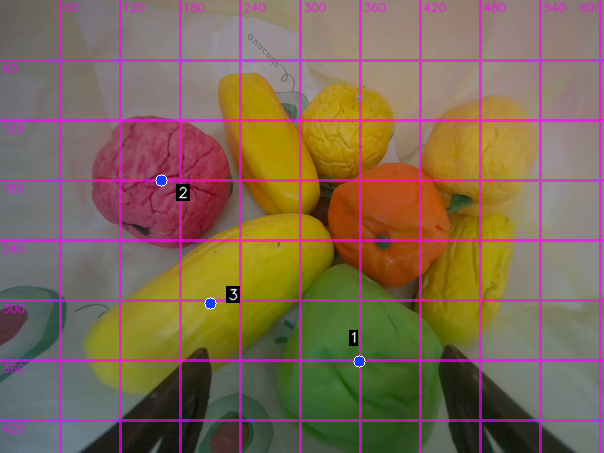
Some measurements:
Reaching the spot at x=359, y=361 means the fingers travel 0.6 inches to the right, 0.2 inches down and 0.1 inches forward.
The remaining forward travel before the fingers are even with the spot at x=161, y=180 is 2.4 inches.
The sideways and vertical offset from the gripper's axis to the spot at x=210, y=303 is 1.9 inches to the left and 0.3 inches up.
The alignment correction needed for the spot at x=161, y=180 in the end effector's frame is 3.2 inches to the left and 1.8 inches up.
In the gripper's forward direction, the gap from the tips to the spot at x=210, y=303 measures 0.8 inches.
